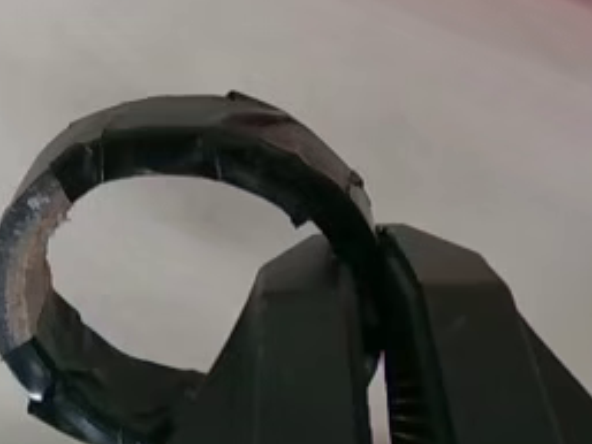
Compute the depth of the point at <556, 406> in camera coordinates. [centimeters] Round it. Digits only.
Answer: 7
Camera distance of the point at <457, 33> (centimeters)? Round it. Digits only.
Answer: 13
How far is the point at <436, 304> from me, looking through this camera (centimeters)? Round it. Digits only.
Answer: 8
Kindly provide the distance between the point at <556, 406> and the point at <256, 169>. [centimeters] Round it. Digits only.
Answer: 3
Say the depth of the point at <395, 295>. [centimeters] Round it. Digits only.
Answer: 8
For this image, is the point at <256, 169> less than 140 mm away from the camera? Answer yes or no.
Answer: yes
